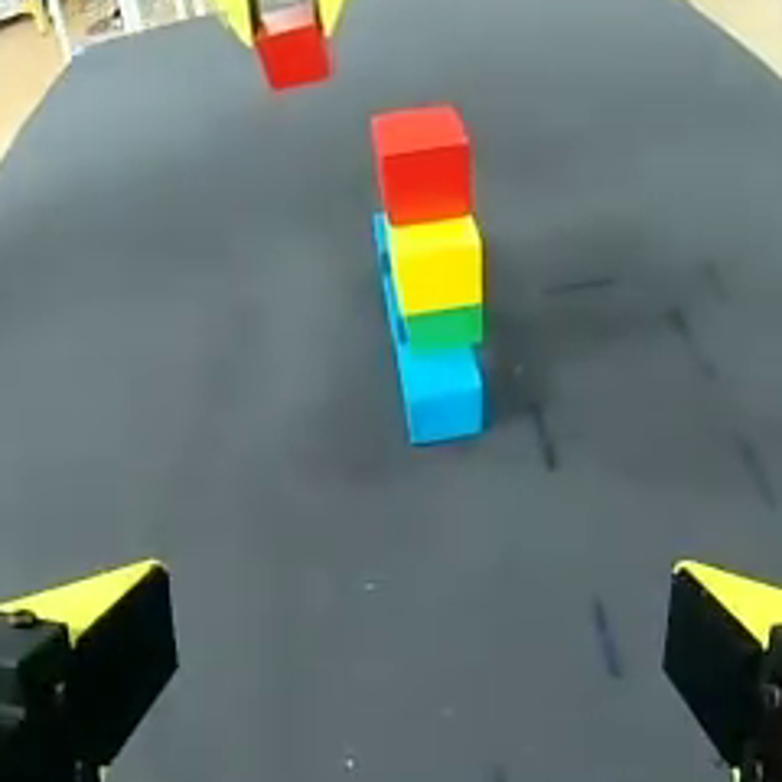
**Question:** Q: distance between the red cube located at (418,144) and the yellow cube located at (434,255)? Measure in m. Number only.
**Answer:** 0.038

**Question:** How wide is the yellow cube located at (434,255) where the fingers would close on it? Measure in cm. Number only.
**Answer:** 2.9

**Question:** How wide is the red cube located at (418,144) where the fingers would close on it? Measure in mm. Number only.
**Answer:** 30

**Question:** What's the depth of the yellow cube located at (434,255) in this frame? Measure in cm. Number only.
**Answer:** 23.4

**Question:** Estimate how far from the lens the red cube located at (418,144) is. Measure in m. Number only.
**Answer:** 0.221

